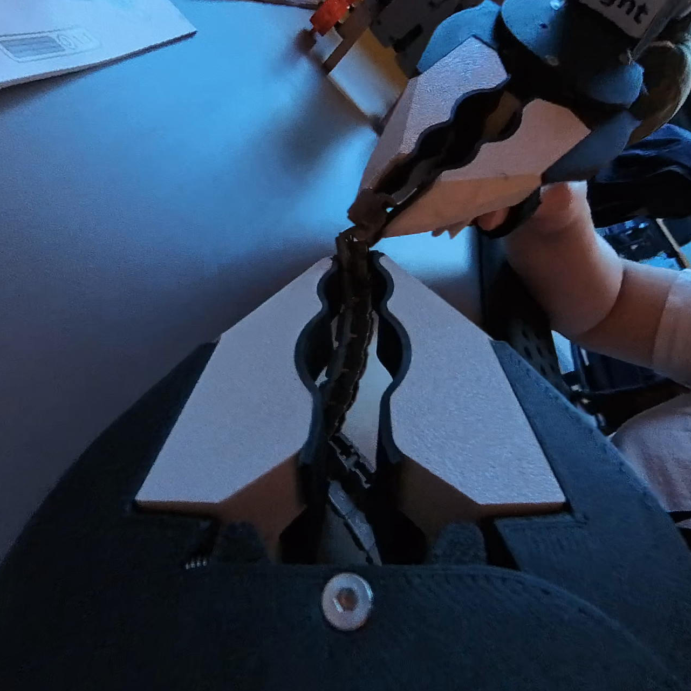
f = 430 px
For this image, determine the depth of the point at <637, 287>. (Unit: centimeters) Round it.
approx. 37cm
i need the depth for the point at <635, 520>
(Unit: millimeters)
approx. 63mm
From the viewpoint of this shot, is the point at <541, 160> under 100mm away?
no
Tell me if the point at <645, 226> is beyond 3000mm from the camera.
yes
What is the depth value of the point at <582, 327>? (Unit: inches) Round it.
approx. 15in
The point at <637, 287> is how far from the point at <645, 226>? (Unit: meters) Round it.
approx. 5.20m
